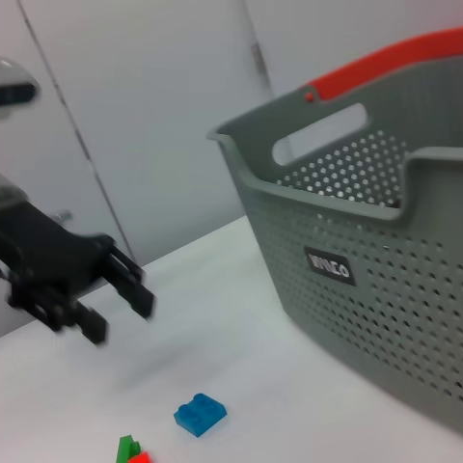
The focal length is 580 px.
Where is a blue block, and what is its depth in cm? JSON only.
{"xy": [199, 415], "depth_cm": 47.7}
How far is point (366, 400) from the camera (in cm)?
43.6
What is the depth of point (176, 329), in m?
0.649
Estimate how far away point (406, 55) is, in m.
0.582
